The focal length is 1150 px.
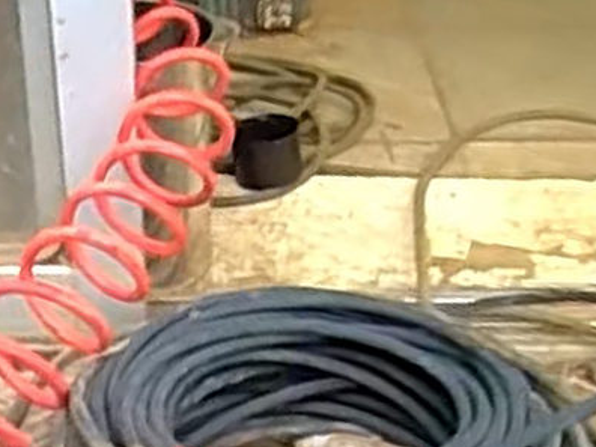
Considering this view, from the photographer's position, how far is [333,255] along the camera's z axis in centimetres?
97.5

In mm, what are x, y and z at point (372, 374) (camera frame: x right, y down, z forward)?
(43, 87, 670)

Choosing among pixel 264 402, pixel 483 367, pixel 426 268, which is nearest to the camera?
pixel 483 367

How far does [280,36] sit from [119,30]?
25.48 inches

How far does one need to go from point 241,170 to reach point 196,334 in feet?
1.345

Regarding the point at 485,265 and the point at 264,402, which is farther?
the point at 485,265

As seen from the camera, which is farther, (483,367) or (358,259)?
(358,259)

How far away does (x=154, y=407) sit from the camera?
1.870 ft

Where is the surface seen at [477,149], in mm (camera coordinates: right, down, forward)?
(175, -72, 1143)

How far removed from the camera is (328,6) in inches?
56.08

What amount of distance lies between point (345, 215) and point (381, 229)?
0.034 meters

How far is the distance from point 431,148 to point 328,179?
0.416 feet

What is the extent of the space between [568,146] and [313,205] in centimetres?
28.3

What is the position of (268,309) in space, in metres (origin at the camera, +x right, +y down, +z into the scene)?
(-0.017, 0.050, 0.672)

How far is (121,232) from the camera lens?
0.713 meters

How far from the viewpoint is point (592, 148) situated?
114.5 cm

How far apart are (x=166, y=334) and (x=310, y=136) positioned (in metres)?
0.517

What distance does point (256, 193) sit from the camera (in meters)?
1.042

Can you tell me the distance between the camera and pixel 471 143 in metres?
1.147

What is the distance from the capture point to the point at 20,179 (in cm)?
78.8

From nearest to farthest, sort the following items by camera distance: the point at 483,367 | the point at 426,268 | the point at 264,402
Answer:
the point at 483,367 → the point at 264,402 → the point at 426,268

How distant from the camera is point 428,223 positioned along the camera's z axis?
40.33 inches

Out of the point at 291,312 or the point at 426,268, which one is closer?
the point at 291,312
